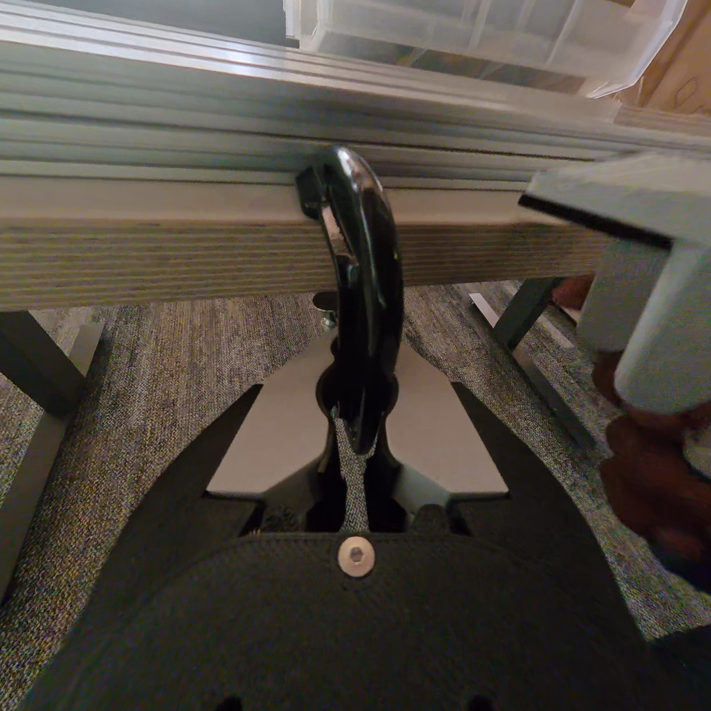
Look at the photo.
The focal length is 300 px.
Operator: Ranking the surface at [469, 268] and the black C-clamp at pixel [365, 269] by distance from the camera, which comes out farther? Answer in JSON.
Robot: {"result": "surface at [469, 268]"}
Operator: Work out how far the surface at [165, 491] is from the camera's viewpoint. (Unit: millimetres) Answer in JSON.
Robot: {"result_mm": 64}
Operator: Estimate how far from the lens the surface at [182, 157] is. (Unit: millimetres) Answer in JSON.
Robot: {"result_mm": 105}
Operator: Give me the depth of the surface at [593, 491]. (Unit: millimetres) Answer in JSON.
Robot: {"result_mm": 808}
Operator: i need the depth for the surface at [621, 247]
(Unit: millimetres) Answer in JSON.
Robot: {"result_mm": 116}
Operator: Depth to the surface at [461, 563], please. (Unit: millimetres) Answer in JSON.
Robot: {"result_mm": 49}
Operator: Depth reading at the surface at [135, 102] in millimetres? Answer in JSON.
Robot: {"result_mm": 92}
